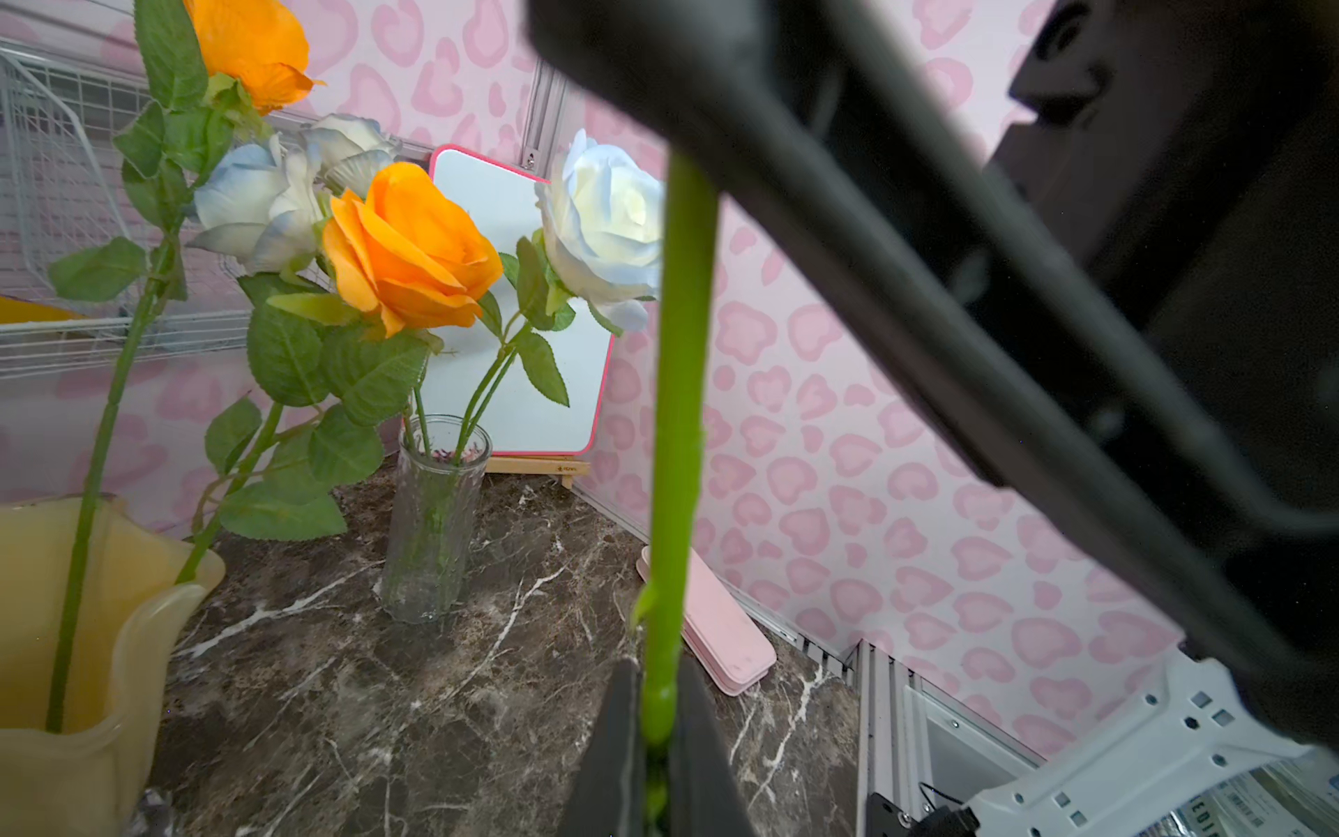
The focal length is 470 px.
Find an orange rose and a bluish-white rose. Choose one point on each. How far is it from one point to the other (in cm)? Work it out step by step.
Orange rose: pixel (415, 263), depth ≈ 17.4 cm
Bluish-white rose: pixel (602, 201), depth ≈ 18.6 cm
Offset in the image plane ≈ 7.3 cm
Depth offset = 18.6 - 17.4 = 1.2 cm
Total distance = sqrt(offset in the image plane^2 + depth offset^2) = sqrt(7.3^2 + 1.2^2) = 7.4 cm
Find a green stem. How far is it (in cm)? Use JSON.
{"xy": [262, 443], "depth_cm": 22.9}
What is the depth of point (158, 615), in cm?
21.1
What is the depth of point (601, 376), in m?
0.70
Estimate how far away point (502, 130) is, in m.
0.61
